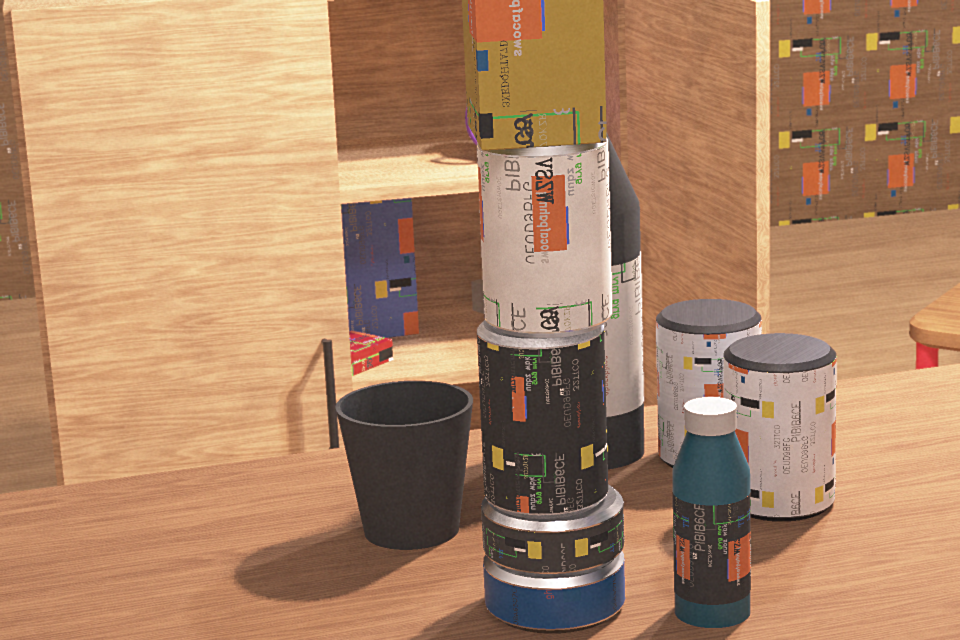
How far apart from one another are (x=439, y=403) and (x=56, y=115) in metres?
0.946

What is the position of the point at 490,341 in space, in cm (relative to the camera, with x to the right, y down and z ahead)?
(0.6, 1.2, 112.0)

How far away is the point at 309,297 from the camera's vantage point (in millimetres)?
2230

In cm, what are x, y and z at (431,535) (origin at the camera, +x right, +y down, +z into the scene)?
(-3.2, 14.1, 128.0)

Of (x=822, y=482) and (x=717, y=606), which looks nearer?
(x=717, y=606)

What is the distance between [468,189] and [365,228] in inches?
7.88

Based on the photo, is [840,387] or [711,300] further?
[840,387]

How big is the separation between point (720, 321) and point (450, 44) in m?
1.194

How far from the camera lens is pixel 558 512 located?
1.135 metres

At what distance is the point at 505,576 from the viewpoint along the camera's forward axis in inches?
45.47

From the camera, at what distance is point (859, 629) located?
3.747 ft

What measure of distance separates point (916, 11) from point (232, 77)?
2.902 metres

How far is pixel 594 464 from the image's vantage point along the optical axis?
1140 mm

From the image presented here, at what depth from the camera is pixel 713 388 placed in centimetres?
136.0

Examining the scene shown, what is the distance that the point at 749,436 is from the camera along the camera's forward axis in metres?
1.285

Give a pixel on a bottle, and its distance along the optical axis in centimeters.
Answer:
[711,518], 113.1 centimeters

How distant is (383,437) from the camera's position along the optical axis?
4.089 feet

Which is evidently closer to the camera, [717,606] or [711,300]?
[717,606]
